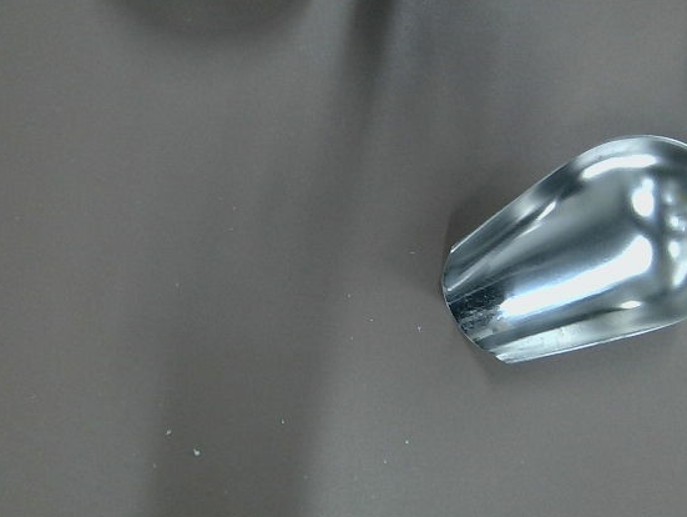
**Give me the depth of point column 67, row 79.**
13.2 inches.

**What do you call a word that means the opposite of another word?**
An antonym.

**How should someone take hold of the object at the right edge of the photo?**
Keep fingers away from its thin front rim and hold it from the opposite end, which is out of view.

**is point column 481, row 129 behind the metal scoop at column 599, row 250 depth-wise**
Yes.

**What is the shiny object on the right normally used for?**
It is normally used for picking up and moving loose dry goods such as flour, grain or ice.

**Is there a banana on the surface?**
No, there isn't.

